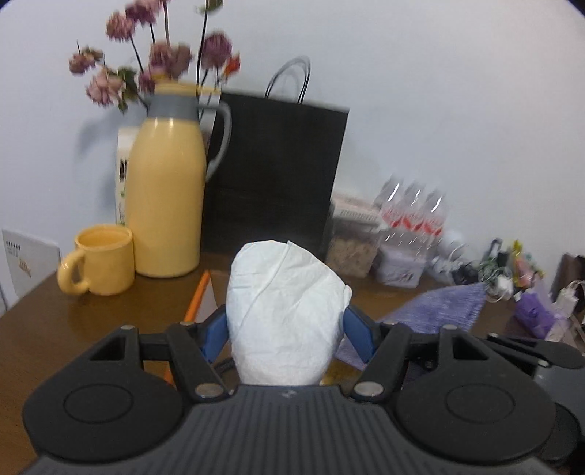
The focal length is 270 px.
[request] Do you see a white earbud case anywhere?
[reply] No
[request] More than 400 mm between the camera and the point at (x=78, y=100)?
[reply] Yes
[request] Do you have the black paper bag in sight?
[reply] Yes
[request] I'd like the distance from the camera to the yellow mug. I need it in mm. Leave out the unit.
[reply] 312
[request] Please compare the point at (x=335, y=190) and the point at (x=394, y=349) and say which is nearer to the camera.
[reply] point at (x=394, y=349)
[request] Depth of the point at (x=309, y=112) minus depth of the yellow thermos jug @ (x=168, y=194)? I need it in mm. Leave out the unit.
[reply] 93
